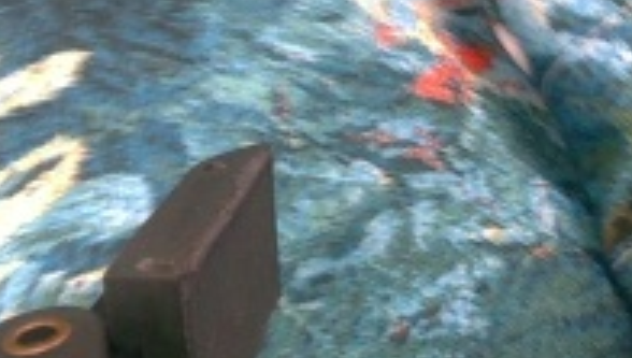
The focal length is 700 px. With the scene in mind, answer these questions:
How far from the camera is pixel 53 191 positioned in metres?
0.116

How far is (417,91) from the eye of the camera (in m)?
0.112

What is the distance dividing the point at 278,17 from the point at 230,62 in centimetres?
1.2

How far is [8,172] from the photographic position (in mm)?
117

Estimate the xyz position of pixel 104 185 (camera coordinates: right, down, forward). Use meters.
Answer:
(-0.031, 0.001, 0.110)

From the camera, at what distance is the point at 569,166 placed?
0.362ft

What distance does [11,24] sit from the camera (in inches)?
5.11

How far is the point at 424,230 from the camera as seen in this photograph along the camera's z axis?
0.098 meters

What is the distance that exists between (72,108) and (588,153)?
0.085 m

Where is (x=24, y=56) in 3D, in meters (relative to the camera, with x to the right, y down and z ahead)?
(-0.049, -0.021, 0.126)

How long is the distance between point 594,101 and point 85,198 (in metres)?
0.080

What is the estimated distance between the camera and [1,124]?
0.397 ft

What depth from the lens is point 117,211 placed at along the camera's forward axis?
102 mm

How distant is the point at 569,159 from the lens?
11.1cm

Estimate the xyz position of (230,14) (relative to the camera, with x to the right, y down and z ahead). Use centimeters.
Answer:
(-1.5, -3.0, 13.2)
